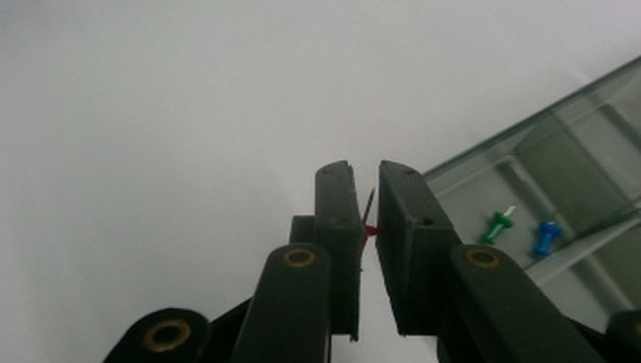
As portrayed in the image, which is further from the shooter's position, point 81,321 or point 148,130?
point 148,130

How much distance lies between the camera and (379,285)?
0.167m

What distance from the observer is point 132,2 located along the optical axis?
0.751ft

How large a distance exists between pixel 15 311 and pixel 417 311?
0.177 meters

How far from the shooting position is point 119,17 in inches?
8.87

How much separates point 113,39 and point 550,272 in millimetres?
245

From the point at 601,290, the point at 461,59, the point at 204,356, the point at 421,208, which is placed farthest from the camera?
the point at 461,59

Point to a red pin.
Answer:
(366, 228)

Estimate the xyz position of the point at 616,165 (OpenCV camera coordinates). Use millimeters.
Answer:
(139, -8, 182)

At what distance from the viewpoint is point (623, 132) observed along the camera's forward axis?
188 millimetres

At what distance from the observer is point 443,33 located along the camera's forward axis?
0.214 metres

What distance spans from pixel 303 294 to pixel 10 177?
0.196 m

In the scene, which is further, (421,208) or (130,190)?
(130,190)

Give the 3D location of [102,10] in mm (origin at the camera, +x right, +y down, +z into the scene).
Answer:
(-125, -99, 228)

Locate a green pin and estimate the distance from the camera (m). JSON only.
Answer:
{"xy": [498, 227], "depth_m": 0.171}

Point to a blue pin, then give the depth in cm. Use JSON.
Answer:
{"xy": [543, 236], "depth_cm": 16.8}

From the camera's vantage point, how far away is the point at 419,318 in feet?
0.252

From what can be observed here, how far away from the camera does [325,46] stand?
0.213 m

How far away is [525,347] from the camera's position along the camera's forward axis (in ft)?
0.163

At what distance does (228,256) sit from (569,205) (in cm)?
14.9
